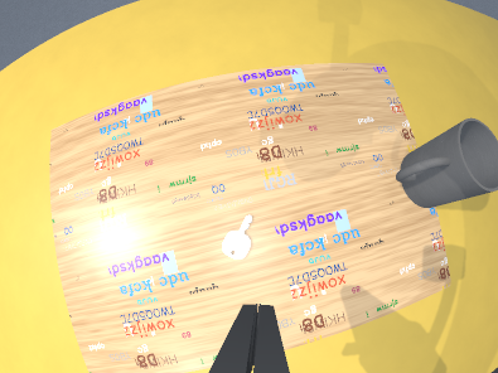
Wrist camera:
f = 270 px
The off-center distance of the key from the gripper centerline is 3.5 centimetres left.
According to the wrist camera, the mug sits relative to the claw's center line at 4.7 centimetres up.
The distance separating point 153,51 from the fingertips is 35.9 centimetres.
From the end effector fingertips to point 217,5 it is 42.4 centimetres.
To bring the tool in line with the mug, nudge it right.
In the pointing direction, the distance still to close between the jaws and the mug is 11.9 centimetres.
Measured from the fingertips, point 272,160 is 19.3 centimetres away.
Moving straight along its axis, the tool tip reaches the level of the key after 13.4 centimetres.
